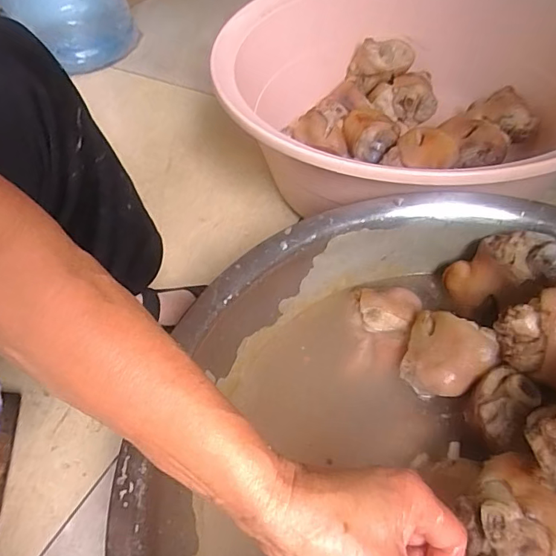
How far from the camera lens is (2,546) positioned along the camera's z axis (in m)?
0.47

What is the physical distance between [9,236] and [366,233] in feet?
1.16

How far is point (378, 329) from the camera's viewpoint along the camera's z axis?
1.617 feet

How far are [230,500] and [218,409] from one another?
0.131 feet

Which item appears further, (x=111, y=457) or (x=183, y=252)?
(x=183, y=252)

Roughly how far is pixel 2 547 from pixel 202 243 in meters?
0.43

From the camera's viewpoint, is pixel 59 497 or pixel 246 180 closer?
pixel 59 497

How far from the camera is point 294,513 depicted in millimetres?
215

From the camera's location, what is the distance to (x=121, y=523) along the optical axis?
0.33 metres

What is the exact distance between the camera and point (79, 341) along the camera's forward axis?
222 millimetres

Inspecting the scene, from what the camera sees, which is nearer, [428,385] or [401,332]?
[428,385]

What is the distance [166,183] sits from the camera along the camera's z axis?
82.2 cm

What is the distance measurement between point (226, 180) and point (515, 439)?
564 millimetres

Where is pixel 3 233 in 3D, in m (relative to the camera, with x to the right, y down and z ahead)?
(-0.124, -0.020, 0.215)

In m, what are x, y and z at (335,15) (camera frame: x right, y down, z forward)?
(0.100, -0.456, 0.808)

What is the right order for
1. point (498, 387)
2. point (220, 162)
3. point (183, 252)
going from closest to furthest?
1. point (498, 387)
2. point (183, 252)
3. point (220, 162)

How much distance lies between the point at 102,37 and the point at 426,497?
112.4 centimetres

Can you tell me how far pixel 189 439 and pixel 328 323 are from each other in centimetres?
29.9

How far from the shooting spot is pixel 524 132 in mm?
746

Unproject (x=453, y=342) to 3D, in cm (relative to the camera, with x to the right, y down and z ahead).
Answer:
(15.6, 5.6, 42.3)

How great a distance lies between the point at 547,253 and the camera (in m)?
0.43

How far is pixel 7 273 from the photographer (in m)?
0.22

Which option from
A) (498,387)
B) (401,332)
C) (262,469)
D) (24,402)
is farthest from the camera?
(24,402)
